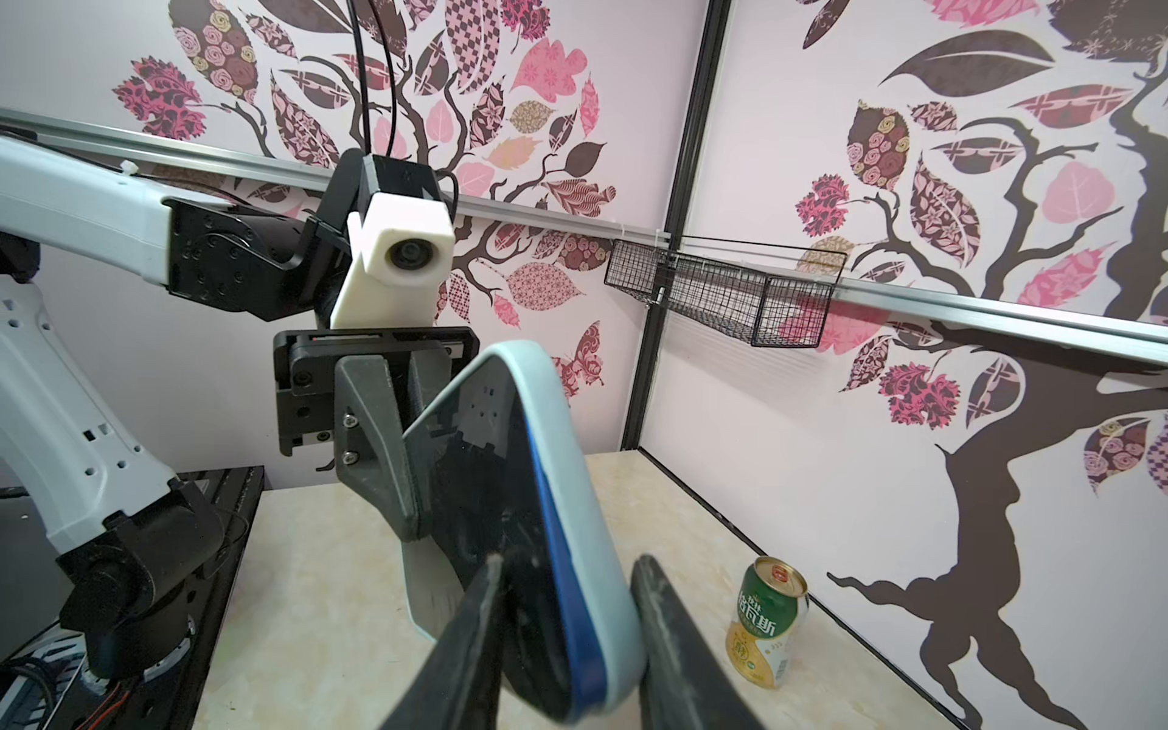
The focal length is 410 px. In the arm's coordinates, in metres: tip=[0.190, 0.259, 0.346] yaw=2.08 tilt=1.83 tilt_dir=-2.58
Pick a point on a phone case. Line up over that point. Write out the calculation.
Phone case: at (597, 524)
Spot straight below the gripper: below the image
Gap right in the image ≈ 0.002 m
Gap up in the image ≈ -0.010 m, ignoring height (the point only appears above the landing spot because of the viewpoint)
Image right, in the arm's axes = (cos(yaw), sin(yaw)) = (cos(2.08), sin(2.08)) = (-0.487, 0.873)
Image up, in the arm's axes = (-sin(yaw), cos(yaw)) = (-0.873, -0.487)
Move = gap right × image right + gap up × image up = 0.002 × (-0.487, 0.873) + (-0.010) × (-0.873, -0.487) = (0.008, 0.007) m
New position = tip + move = (0.190, 0.259) + (0.008, 0.007) = (0.198, 0.266) m
Length of the move = √(0.008² + 0.007²) = 0.011 m
Lined up before moving (within 0.02 m)? 0.011 < 0.02, so yes
